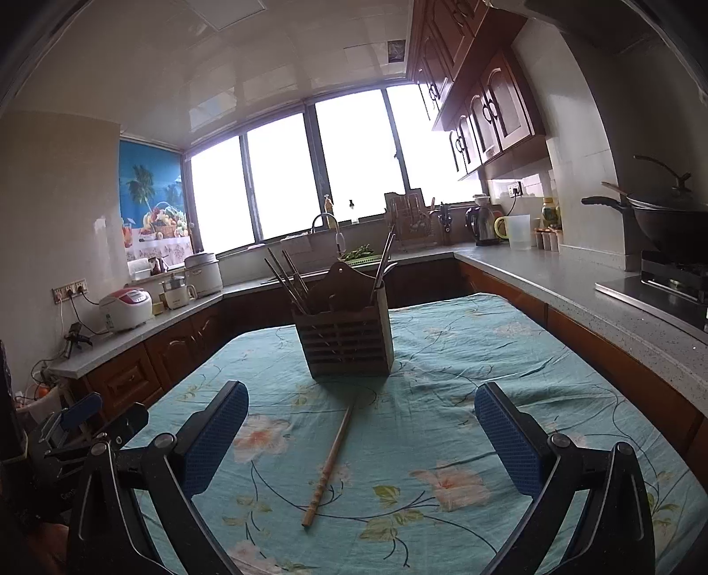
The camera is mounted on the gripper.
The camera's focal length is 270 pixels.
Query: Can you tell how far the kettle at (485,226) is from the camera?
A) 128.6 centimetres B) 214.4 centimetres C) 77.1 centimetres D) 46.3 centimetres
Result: A
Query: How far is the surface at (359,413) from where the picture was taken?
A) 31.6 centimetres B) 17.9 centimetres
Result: A
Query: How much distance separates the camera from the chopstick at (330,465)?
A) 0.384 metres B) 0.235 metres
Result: B
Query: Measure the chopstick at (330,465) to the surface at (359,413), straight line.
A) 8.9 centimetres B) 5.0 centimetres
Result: A
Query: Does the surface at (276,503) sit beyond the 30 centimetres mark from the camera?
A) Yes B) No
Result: B
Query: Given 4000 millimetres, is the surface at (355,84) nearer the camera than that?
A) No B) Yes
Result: B
